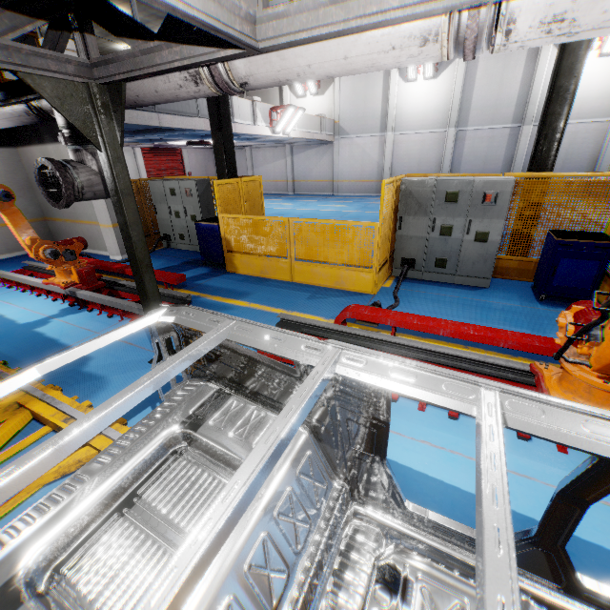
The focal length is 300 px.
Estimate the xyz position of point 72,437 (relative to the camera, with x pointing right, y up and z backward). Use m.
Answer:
(-0.77, -0.44, -1.01)

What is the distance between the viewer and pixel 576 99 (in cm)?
1648

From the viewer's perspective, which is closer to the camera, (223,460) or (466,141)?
(223,460)

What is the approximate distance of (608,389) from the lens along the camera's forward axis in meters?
2.62

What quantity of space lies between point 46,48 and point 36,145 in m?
8.51

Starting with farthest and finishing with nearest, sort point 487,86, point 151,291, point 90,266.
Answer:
point 487,86 > point 90,266 > point 151,291

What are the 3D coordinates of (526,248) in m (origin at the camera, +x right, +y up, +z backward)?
(4.82, 1.23, -6.64)

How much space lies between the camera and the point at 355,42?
212cm

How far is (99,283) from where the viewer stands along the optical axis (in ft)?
21.3

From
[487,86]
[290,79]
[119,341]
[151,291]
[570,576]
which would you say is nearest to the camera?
[570,576]

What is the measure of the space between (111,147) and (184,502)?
3518 mm

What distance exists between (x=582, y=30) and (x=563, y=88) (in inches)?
244

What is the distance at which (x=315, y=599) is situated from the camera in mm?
1667

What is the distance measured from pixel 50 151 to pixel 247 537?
478 inches

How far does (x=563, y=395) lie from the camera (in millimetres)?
2977

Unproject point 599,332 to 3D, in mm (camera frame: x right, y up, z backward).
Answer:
(2271, -209, -2348)

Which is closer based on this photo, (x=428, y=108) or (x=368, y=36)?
(x=368, y=36)

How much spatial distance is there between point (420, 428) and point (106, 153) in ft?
14.7

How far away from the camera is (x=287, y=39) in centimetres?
216

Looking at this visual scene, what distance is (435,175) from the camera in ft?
22.5

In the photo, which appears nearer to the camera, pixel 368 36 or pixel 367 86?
pixel 368 36

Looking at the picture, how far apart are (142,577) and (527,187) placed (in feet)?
29.1

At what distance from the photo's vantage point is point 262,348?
153cm
